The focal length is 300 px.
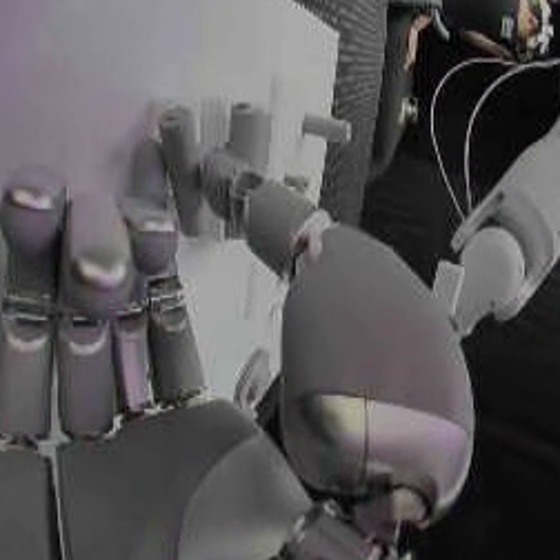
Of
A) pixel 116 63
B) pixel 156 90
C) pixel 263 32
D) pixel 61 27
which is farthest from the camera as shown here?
pixel 263 32

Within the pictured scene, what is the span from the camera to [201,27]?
0.416 ft

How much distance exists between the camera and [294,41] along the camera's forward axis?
0.707 ft

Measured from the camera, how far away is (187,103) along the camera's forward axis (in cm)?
13.6

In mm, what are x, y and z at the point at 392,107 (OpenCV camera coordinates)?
(578, -646, 1346)

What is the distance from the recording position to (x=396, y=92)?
1.314 m

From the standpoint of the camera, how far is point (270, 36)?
0.599 feet

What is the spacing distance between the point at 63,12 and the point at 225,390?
0.278 metres

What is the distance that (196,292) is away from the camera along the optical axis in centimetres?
19.4

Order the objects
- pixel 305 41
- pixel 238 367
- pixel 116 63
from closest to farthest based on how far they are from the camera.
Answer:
1. pixel 116 63
2. pixel 305 41
3. pixel 238 367

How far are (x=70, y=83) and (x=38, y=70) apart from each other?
0.043 feet

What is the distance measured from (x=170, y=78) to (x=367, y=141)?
22.49 inches

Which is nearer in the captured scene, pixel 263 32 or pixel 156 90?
pixel 156 90

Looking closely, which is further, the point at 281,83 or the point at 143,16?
the point at 281,83

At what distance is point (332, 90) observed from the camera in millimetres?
328

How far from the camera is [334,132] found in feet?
0.810

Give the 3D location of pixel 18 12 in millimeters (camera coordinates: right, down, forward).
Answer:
(-80, -68, 53)

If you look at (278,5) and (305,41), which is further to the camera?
(305,41)

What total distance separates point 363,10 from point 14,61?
0.483 m

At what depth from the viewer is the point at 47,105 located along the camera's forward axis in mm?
75

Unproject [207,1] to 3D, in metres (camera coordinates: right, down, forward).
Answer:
(-0.032, -0.116, 0.125)

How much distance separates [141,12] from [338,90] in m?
0.312
